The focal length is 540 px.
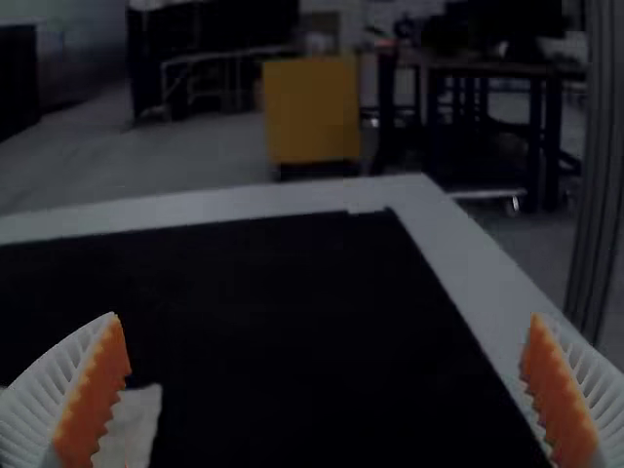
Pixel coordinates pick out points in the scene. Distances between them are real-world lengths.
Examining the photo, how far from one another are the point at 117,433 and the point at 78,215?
29.28 inches

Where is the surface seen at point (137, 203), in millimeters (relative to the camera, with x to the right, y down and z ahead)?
(-389, -91, 1095)

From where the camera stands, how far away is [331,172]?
345.5cm

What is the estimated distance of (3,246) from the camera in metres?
0.897

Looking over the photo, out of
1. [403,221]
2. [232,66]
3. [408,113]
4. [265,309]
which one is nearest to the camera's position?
[265,309]

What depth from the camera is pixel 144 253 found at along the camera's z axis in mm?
821

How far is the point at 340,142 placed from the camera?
3335 mm

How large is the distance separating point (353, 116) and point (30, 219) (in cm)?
250.5

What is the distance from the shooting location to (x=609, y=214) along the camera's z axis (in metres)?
0.886

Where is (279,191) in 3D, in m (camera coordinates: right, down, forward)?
(-0.082, -0.111, 1.104)

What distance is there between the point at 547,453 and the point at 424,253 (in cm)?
44.0

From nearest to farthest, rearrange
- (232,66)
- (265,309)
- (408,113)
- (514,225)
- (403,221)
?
1. (265,309)
2. (403,221)
3. (514,225)
4. (408,113)
5. (232,66)

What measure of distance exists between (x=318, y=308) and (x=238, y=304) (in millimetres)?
99

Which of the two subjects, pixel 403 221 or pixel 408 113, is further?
pixel 408 113

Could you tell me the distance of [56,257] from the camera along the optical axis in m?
0.818

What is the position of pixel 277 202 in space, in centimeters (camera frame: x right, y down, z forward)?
(-8.1, -8.4, 103.5)

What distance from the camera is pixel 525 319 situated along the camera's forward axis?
58.5 cm

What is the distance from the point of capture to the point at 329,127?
10.804ft

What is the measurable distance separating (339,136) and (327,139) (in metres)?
0.082

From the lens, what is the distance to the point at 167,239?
0.871m

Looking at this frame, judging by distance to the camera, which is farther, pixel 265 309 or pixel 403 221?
pixel 403 221

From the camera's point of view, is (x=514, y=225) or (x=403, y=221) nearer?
(x=403, y=221)

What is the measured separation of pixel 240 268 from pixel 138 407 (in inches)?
12.58
